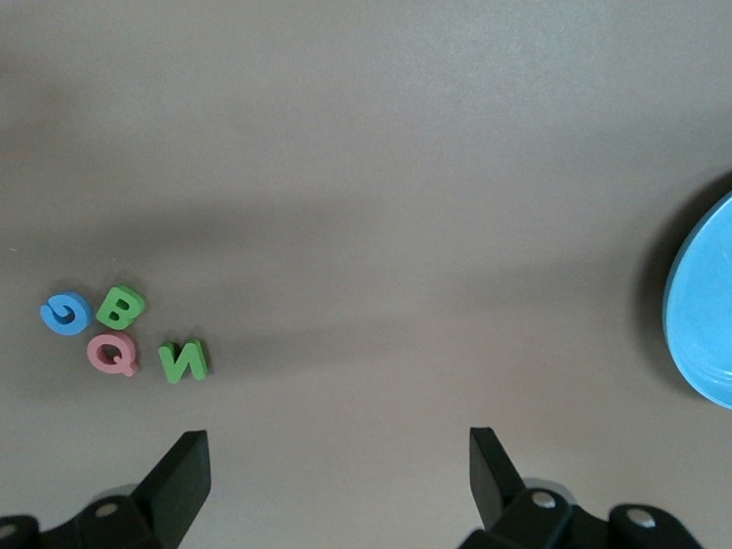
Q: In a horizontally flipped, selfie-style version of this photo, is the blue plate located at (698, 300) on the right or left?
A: Left.
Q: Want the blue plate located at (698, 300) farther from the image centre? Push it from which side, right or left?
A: Left.
